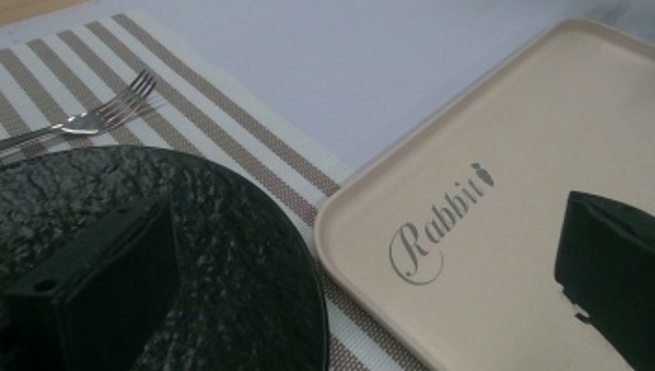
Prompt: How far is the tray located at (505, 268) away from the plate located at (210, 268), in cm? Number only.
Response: 15.1

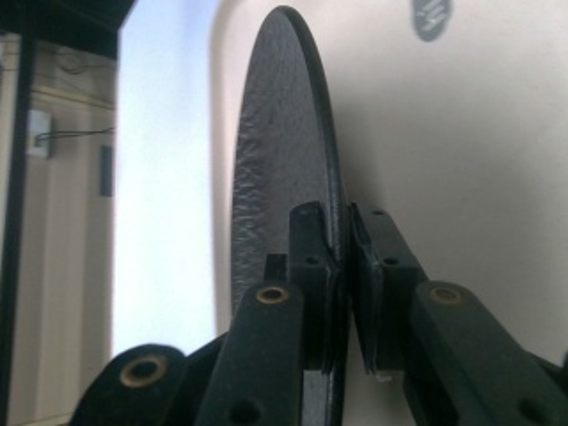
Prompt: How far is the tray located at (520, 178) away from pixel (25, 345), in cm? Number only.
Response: 156.2

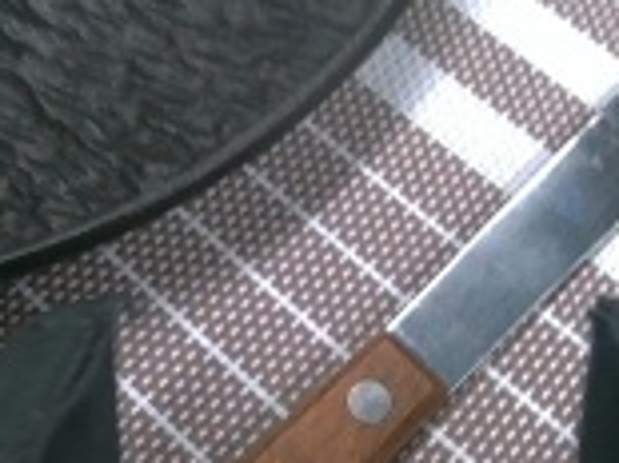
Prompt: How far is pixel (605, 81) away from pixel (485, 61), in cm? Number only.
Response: 2.0

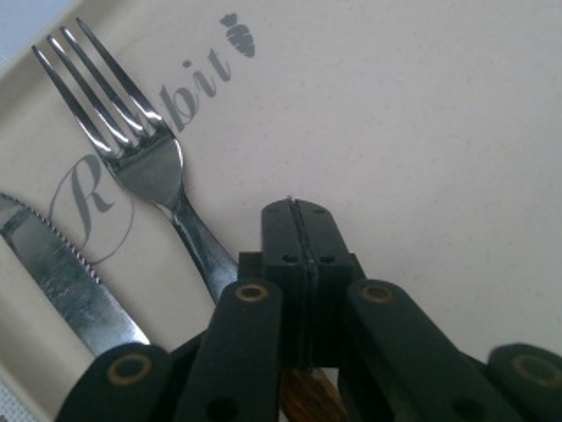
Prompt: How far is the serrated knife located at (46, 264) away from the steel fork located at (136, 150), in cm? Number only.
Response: 4.5

